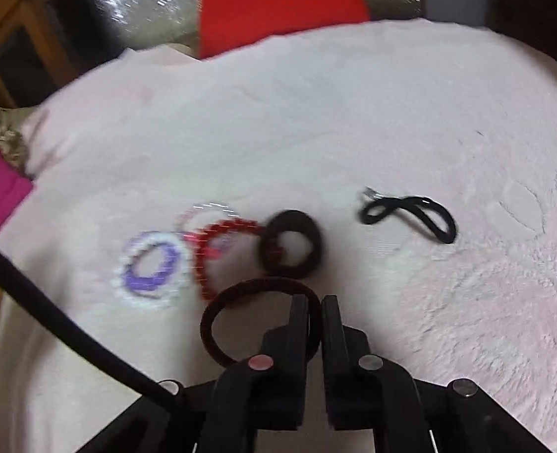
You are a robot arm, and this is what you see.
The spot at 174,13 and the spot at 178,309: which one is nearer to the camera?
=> Closer: the spot at 178,309
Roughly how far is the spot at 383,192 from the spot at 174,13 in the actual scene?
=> It's about 0.932 meters.
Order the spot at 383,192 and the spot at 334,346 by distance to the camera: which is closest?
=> The spot at 334,346 is closer.
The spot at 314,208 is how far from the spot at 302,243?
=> I get 0.028 meters.
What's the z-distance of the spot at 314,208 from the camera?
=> Looks like 0.204 meters.
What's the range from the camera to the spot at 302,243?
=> I'd say 0.190 meters.
